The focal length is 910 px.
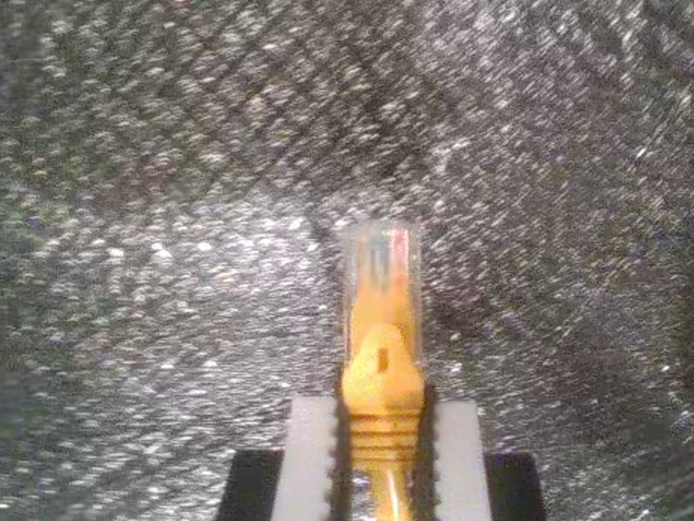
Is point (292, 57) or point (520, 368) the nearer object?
point (292, 57)

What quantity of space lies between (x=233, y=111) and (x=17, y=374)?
101mm

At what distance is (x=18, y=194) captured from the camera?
26.1 centimetres

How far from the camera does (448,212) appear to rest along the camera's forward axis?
279mm

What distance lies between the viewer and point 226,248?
10.77 inches

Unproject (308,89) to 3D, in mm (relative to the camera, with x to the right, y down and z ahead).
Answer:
(-11, -49, 261)

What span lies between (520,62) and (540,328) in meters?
0.086

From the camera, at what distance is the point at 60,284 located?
27.0cm

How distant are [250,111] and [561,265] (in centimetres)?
10.9

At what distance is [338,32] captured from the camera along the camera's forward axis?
256 mm

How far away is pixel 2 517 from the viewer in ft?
0.948

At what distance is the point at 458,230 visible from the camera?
0.281 metres

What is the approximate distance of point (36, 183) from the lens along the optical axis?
10.26 inches

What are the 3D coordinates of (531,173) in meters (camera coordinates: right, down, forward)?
(0.056, -0.027, 0.278)

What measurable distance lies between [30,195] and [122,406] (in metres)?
0.069

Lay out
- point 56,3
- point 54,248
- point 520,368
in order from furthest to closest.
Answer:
point 520,368 > point 54,248 > point 56,3

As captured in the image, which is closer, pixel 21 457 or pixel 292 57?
pixel 292 57
